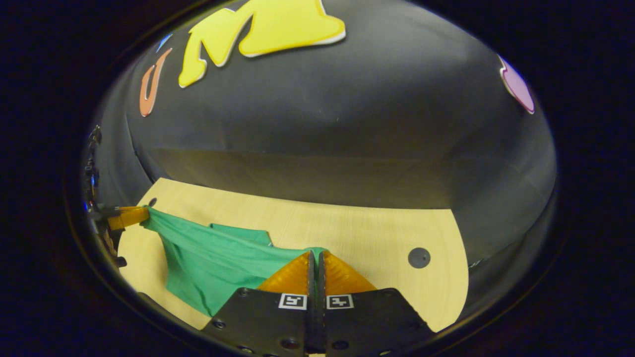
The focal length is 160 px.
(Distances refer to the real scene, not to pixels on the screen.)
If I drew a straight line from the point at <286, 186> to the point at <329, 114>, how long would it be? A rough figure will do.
Around 20 cm
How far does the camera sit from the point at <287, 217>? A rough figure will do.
Around 34 cm
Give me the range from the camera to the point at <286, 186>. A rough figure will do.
Around 33 cm
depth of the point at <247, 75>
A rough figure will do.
Around 15 cm
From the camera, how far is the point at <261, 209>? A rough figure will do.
Around 36 cm
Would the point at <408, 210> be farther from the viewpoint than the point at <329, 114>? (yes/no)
Yes
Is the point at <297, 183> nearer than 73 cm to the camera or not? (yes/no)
Yes
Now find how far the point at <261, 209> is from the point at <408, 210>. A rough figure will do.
Around 35 cm
